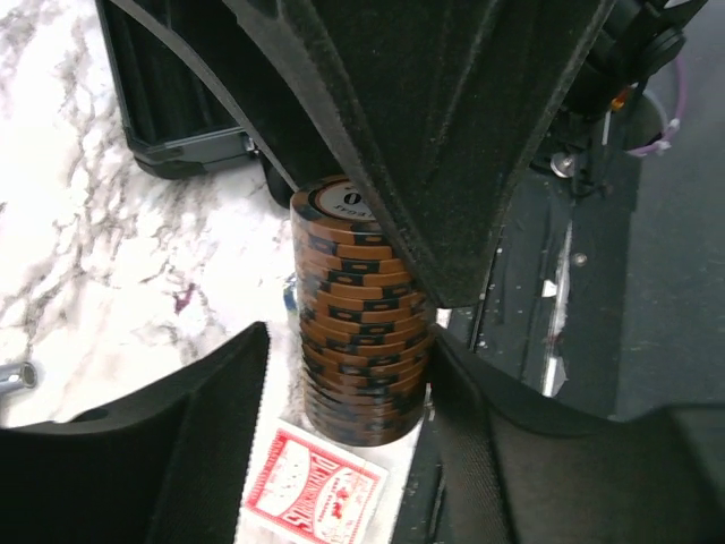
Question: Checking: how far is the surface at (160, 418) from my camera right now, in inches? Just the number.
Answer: 2.9

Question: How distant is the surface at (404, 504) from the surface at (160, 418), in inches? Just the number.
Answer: 11.7

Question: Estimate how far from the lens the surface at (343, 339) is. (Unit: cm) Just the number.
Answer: 11.1

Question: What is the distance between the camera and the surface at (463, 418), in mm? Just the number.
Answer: 93

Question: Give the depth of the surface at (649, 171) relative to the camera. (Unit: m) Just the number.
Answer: 0.448

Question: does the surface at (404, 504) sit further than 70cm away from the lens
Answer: no

